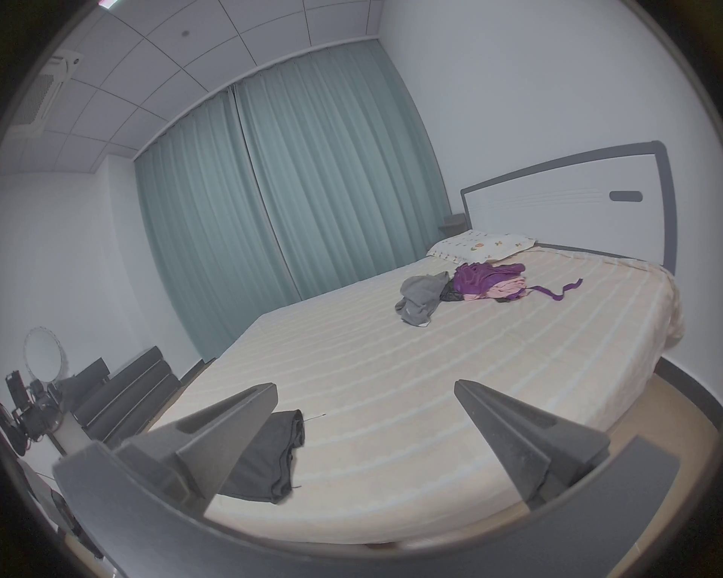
[request] Say how far the point at (417,385) is from the point at (257,377).
a) 57.9 centimeters
b) 118.0 centimeters
c) 40.6 centimeters
d) 82.7 centimeters
[reply] a
[request] How far is it from the point at (418,284) over to the point at (456,347)?
a) 57.5 centimeters
b) 106.5 centimeters
c) 16.7 centimeters
d) 31.0 centimeters
[reply] d
[request] Of the point at (456,347) and the point at (182,313), which is a longer way from the camera?
a) the point at (182,313)
b) the point at (456,347)
[reply] a
[request] From the camera's viewpoint, is the point at (417,385) closer in than the point at (192,236)?
a) No
b) Yes
[reply] b
[request] Depth-wise, the point at (234,294) or the point at (418,284): which comes first?
a) the point at (234,294)
b) the point at (418,284)
[reply] b
[request] Give me the depth of the point at (257,377).
a) 113.7 centimeters
b) 20.7 centimeters
c) 36.5 centimeters
d) 64.4 centimeters
[reply] d
[request] Q: distance between the point at (234,294) and the point at (192,236)?
a) 128.8 centimeters
b) 48.9 centimeters
c) 79.3 centimeters
d) 30.1 centimeters
[reply] c
